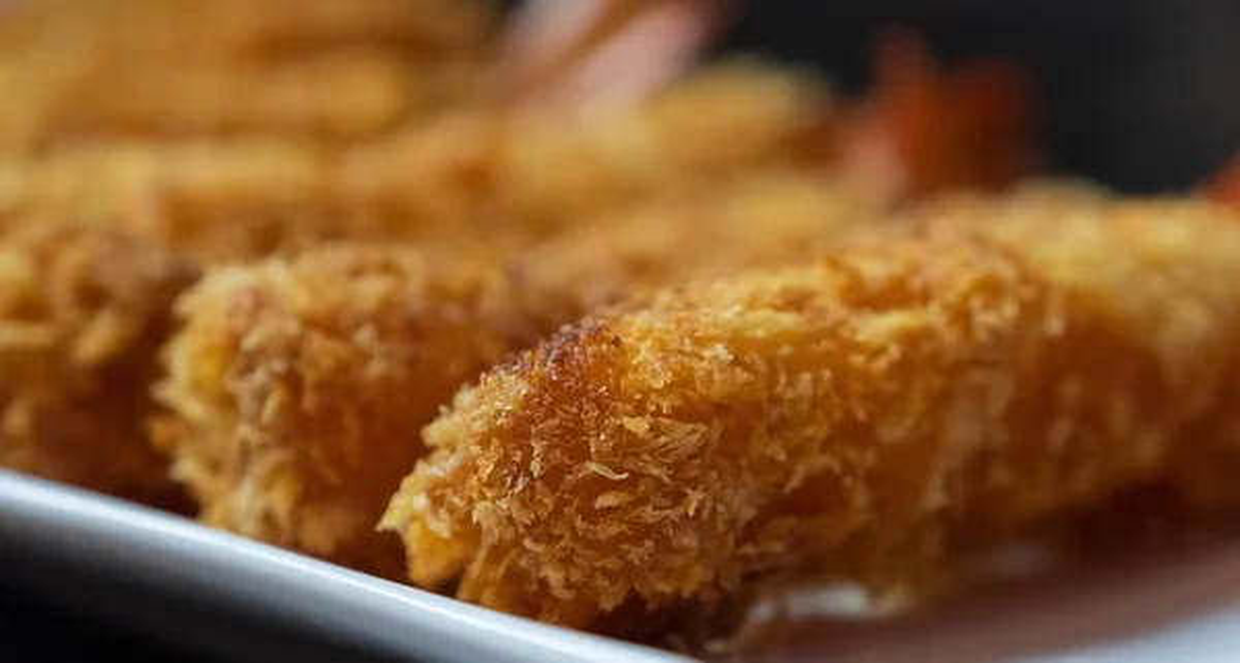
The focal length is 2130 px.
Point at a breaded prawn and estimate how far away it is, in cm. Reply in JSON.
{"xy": [406, 343], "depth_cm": 22.4}
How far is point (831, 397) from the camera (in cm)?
21.1
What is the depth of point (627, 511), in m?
0.198
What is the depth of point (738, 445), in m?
0.205
